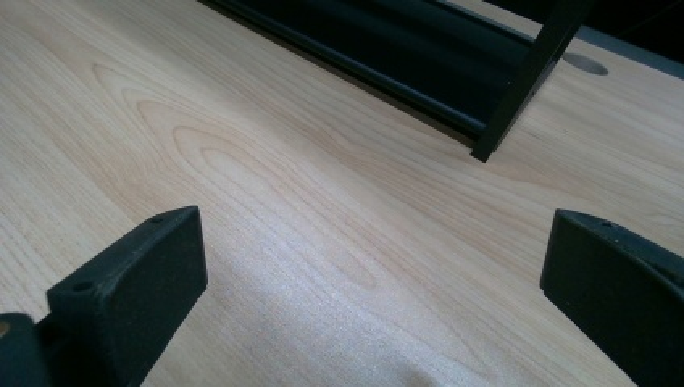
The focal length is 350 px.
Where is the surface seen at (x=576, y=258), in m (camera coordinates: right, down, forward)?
(0.058, 0.016, 0.085)

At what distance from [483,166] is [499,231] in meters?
0.057

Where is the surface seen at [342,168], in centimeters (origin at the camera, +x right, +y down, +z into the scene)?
(0.1, -1.6, 22.3)

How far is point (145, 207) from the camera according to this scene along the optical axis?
17.8 centimetres

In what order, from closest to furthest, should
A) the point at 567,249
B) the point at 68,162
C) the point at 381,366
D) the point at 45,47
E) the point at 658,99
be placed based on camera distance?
the point at 567,249, the point at 381,366, the point at 68,162, the point at 45,47, the point at 658,99

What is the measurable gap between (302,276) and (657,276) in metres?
0.130

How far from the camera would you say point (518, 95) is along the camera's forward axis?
222mm

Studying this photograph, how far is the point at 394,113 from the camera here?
0.895 ft

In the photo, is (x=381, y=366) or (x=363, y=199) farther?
(x=363, y=199)

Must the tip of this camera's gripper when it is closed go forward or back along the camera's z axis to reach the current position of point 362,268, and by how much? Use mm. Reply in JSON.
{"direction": "forward", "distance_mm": 64}

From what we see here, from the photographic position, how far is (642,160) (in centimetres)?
29.3

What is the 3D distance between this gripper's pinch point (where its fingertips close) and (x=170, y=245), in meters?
0.060

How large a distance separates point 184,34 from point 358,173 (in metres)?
0.208

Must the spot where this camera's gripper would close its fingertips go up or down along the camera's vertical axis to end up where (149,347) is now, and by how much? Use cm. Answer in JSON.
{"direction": "down", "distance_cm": 2.3}

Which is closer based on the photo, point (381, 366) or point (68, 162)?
point (381, 366)

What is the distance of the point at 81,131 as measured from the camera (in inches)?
8.06

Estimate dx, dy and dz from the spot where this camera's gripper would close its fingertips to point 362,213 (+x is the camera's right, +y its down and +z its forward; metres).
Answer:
(0.003, 0.005, 0.088)

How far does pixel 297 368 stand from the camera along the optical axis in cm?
14.0

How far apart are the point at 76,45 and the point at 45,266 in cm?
19.5

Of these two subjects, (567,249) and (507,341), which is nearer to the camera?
(567,249)

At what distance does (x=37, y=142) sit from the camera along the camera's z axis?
19.4cm

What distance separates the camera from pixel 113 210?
17.3 cm

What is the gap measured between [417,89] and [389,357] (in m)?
0.200

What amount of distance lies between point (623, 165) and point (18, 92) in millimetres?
437

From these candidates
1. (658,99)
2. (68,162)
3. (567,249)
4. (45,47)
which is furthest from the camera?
(658,99)

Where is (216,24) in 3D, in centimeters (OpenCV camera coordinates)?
(-11.5, -15.6, 32.2)

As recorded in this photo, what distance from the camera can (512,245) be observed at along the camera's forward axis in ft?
0.667
